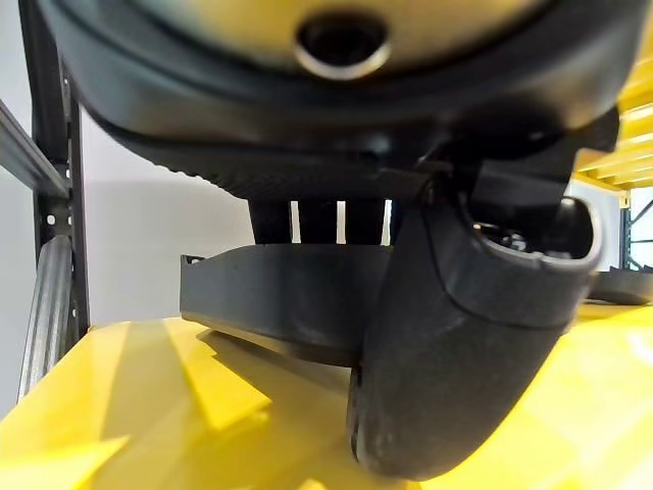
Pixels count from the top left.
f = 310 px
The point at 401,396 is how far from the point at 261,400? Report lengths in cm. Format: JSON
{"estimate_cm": 8.4}

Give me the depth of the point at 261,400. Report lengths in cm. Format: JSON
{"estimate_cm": 13.4}

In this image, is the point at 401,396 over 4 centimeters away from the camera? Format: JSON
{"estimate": true}

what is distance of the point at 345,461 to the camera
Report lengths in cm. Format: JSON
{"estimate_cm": 9.4}

